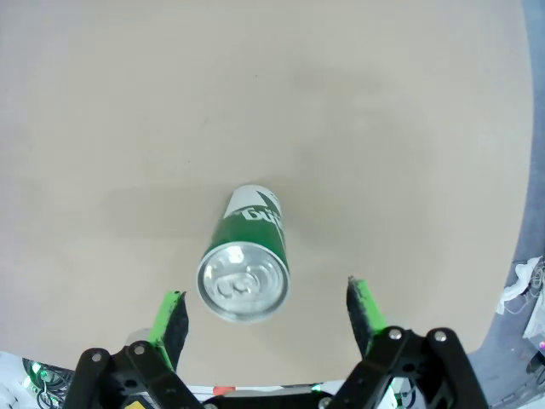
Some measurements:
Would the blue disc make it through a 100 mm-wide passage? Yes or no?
No blue disc in this image.
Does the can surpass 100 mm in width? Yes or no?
No.
